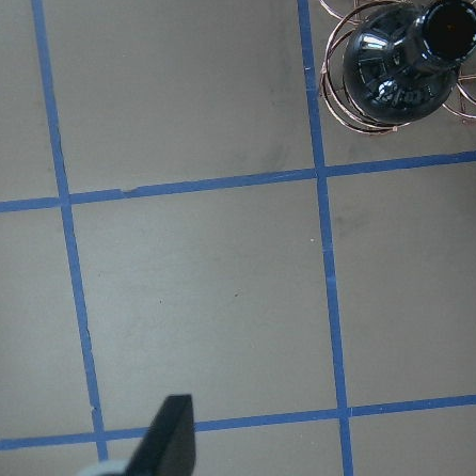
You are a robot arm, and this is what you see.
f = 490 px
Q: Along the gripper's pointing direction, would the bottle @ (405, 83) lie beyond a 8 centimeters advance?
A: yes
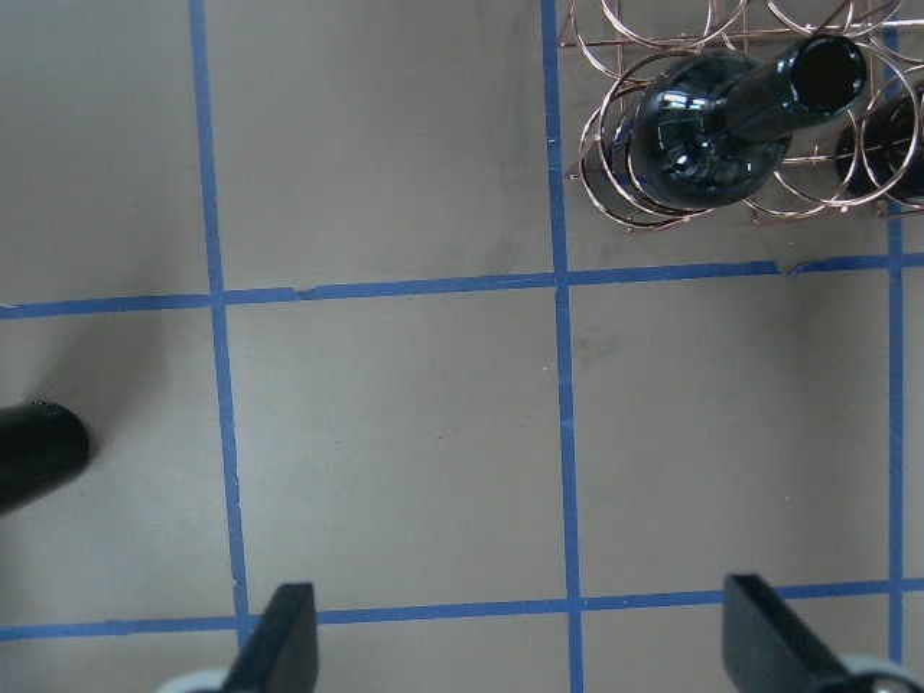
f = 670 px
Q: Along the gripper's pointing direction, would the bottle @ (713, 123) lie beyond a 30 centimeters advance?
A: no
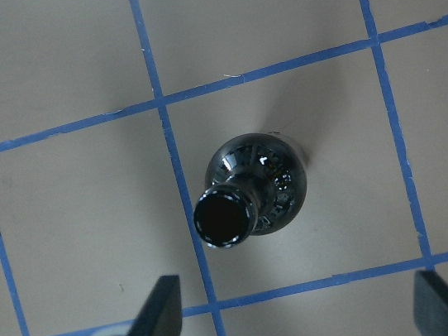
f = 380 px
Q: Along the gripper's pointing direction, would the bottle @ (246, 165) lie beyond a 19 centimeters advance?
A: no
